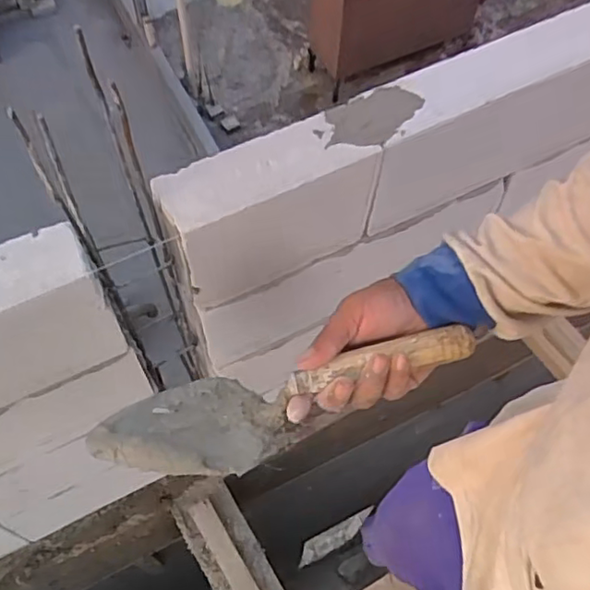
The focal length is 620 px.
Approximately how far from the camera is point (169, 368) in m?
1.122

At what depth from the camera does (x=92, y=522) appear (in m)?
1.314

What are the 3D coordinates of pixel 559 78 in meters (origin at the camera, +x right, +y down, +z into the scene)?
(0.379, -0.302, 0.959)

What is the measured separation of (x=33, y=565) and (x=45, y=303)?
0.844 m

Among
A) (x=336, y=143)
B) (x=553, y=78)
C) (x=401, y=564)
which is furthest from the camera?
(x=553, y=78)

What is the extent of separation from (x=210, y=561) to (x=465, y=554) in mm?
908

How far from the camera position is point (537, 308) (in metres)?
0.474

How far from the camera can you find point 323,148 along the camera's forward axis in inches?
33.80

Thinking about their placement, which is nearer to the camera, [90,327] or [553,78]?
[90,327]

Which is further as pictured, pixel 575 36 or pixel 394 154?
pixel 575 36

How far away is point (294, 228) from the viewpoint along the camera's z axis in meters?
0.898

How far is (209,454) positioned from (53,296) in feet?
1.214

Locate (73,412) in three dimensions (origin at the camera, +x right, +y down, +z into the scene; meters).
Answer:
(-0.358, 0.191, 0.967)

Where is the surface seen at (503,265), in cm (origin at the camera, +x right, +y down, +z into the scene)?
(15.2, -1.9, 46.2)

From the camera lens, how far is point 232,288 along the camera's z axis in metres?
0.937

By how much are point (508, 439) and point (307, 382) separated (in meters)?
0.174

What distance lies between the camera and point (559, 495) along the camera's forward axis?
1.015 feet

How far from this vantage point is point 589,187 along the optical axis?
1.433 ft

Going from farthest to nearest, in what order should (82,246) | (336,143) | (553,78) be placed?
(553,78)
(336,143)
(82,246)

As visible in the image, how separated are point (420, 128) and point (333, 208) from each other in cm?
15.4

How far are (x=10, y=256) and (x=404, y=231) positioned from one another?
61.2 cm

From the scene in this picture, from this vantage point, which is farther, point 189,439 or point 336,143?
point 336,143

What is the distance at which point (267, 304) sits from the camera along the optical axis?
3.337 feet
